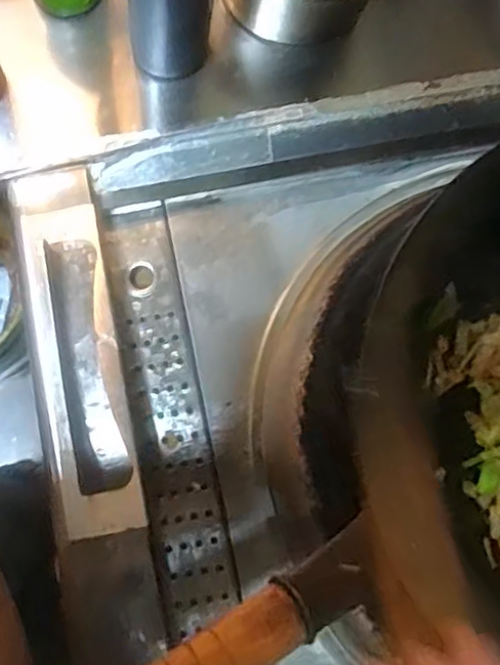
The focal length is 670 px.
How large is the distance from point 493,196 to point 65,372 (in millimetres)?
332

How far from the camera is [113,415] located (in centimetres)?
51.2

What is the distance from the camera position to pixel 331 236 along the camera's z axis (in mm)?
594

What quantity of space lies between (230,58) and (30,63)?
17.5cm

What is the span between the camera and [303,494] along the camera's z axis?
522 millimetres

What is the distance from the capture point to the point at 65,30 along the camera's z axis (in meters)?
0.545

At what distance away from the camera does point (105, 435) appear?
0.509 m

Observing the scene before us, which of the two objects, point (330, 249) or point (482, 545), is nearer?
point (482, 545)

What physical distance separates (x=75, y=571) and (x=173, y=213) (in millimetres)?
312

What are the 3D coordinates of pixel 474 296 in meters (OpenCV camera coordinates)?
(0.158, -0.030, 0.515)

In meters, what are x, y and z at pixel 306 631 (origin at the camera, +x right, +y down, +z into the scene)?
(0.026, 0.152, 0.381)

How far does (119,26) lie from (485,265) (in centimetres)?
35.5

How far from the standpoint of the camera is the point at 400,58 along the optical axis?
23.07 inches

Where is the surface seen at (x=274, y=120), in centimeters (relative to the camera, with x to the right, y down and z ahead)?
(1.9, -18.0, 55.3)

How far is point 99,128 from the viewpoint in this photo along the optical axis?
545 millimetres

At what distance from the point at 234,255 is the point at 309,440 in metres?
0.173

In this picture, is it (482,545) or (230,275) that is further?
(230,275)

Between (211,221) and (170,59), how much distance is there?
14.2 cm

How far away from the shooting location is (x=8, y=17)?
54.1 centimetres

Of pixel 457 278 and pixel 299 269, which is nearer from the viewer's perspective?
pixel 457 278

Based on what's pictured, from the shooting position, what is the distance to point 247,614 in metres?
0.375
